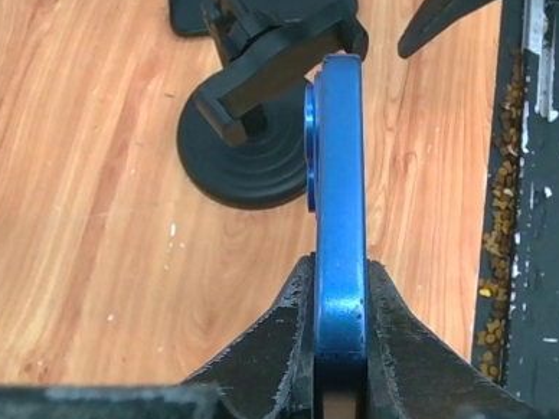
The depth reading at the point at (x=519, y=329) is 39.9 cm.
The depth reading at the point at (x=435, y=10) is 26.8 cm.
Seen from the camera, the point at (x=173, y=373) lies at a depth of 40.9 cm.
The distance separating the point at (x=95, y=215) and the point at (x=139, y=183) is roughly 3.6 cm.
